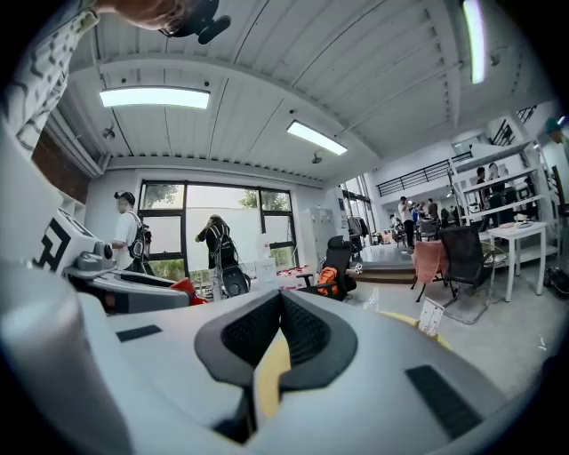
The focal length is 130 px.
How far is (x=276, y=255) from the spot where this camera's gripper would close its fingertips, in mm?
3283

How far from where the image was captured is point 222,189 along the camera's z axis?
2.877 meters

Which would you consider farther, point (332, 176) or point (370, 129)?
point (332, 176)

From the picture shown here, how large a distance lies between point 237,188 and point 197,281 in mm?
2177

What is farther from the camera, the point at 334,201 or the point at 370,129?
the point at 334,201

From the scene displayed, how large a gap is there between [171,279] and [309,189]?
4053 mm

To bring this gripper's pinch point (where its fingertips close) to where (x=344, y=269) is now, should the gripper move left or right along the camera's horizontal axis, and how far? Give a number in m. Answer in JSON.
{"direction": "right", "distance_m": 0.679}

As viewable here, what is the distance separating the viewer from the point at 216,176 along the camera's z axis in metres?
2.531

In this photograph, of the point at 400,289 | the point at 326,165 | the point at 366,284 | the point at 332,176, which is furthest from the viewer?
the point at 332,176

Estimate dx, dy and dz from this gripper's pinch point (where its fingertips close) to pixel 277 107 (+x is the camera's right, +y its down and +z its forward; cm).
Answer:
(-9.2, -165.2, 139.0)

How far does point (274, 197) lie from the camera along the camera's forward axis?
3525 millimetres

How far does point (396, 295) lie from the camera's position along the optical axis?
5.199 ft

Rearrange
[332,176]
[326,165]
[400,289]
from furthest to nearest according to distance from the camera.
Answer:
[332,176]
[326,165]
[400,289]

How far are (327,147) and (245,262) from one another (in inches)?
109.57

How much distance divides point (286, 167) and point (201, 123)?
6.781 feet

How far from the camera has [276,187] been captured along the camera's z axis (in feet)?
11.404

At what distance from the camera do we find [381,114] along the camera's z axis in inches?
60.62

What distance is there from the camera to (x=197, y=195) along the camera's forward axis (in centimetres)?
255.8

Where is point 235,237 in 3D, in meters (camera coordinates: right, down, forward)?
(-1.106, 0.295, 2.857)

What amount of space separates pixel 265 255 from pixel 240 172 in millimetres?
1815

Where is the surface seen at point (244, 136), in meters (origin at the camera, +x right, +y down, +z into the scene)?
(-0.684, -1.470, 1.952)

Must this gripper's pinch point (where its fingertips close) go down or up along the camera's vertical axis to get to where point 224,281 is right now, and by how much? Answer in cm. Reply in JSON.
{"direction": "down", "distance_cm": 67.7}

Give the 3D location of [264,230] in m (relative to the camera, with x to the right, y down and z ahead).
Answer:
(-0.499, 0.150, 3.212)

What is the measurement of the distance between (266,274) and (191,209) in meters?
2.009

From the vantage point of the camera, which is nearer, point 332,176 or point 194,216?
point 194,216

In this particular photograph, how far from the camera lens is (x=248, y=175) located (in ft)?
9.473

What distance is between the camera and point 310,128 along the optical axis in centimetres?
154.9
